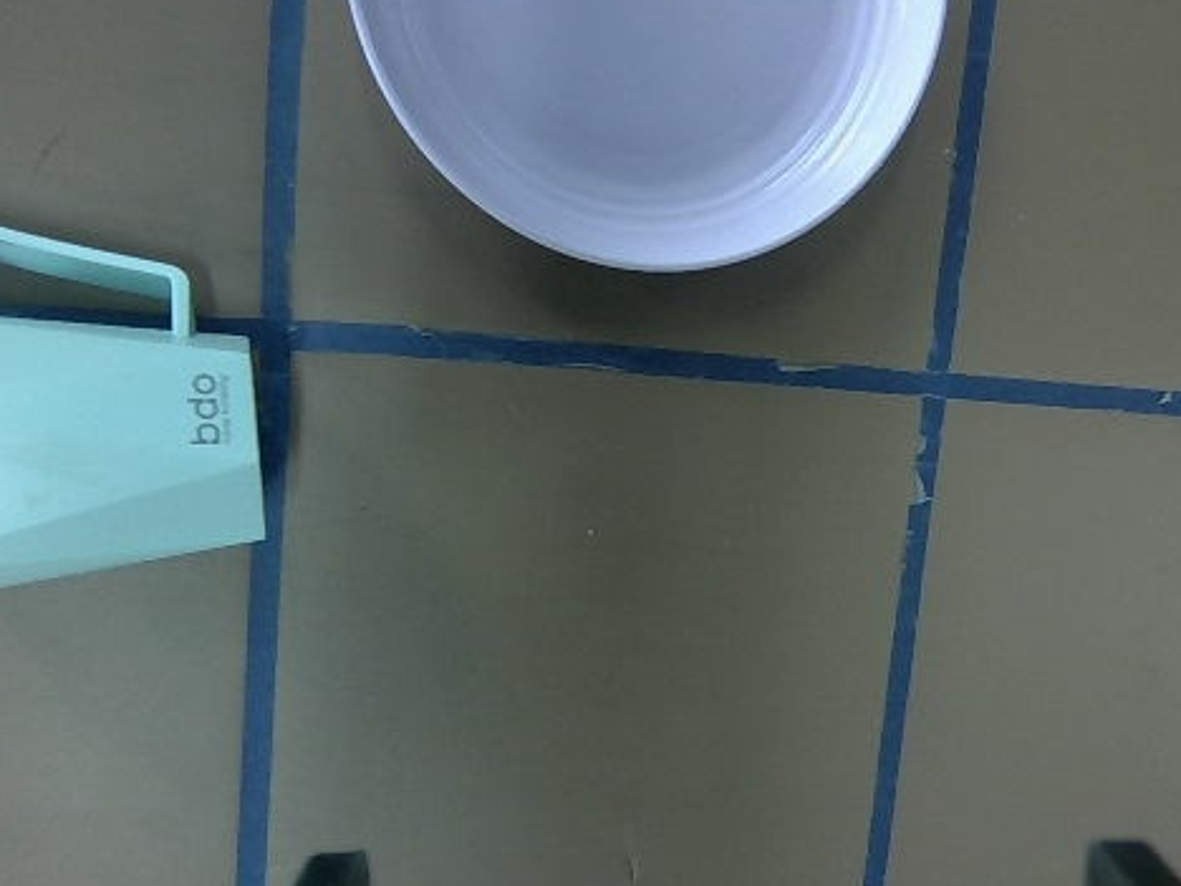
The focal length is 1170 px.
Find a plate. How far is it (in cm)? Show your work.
Location: (659, 51)
Edges: (367, 56), (934, 56)
Apparent size = 934 - 367 = 567 px
Real size ≈ 19.0 cm
Depth = focal length · real size / apparent size = 1170 · 19.0 / 567 = 39.2 cm
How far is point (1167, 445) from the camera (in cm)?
47.7
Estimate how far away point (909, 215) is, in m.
0.44
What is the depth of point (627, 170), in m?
0.40
